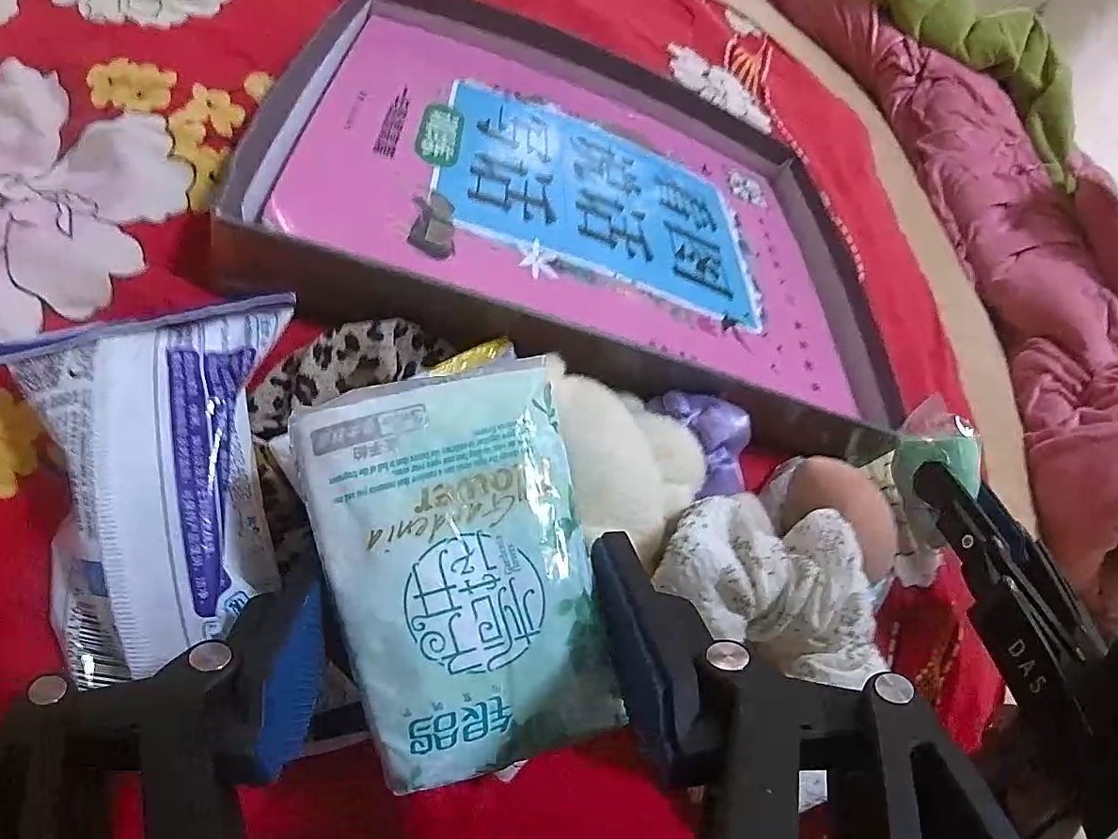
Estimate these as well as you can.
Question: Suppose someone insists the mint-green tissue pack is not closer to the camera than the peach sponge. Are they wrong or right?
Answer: wrong

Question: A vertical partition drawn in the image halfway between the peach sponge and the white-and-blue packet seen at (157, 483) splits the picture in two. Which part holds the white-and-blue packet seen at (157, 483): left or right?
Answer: left

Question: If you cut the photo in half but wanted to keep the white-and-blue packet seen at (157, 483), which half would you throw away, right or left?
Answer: right

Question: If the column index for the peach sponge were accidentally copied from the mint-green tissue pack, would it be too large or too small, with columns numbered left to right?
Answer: too small

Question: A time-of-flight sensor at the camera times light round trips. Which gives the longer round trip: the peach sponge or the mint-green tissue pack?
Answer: the peach sponge

